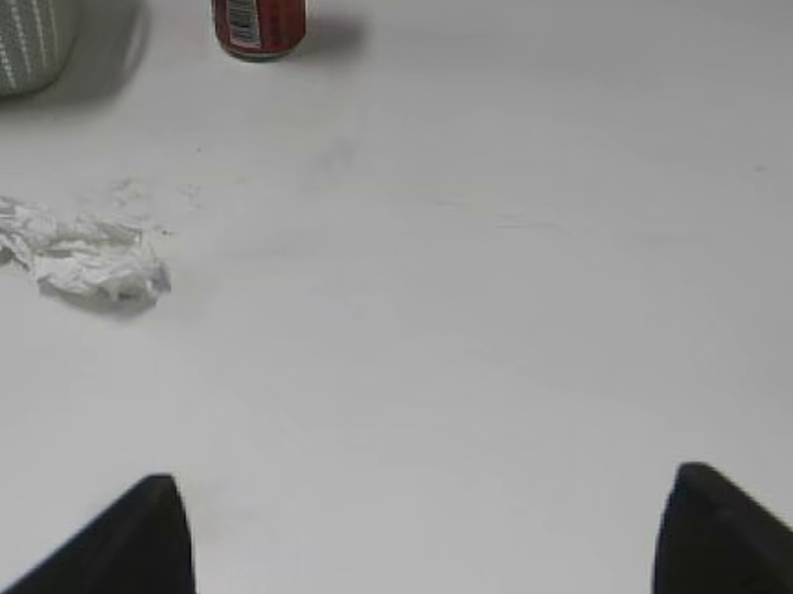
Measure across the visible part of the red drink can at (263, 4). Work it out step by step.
Actual size ≈ 5.2 cm
Edges: (212, 4), (304, 4)
Apparent size = 304 - 212 = 92 px
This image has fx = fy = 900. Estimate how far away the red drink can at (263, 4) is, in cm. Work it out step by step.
Depth = focal length · actual size / apparent size = 900 · 5.2 / 92 = 50.9 cm
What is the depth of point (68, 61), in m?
0.527
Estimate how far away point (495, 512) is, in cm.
36.3
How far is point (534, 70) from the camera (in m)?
0.551
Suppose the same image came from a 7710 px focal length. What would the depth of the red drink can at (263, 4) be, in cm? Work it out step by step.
Depth = focal length · actual size / apparent size = 7710 · 5.2 / 92 = 435.8 cm
